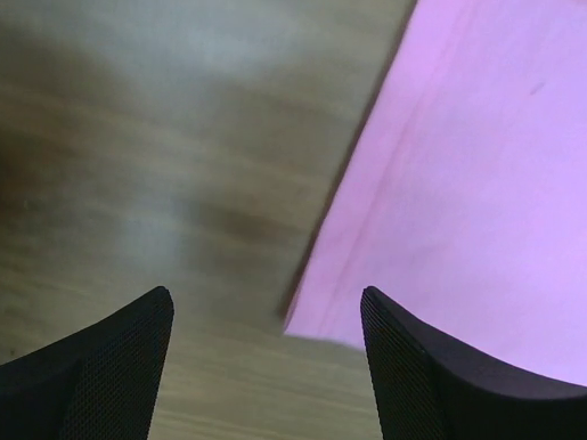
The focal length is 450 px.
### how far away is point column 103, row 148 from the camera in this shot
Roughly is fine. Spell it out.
one hundred eighty-three millimetres

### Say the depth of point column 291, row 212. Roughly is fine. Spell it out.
one hundred ninety-five millimetres

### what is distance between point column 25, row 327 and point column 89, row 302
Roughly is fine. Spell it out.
thirty-four millimetres

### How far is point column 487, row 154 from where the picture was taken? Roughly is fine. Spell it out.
one hundred ninety-three millimetres

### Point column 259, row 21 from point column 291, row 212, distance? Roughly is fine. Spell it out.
seventy-seven millimetres

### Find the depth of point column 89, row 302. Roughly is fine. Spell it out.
two hundred millimetres

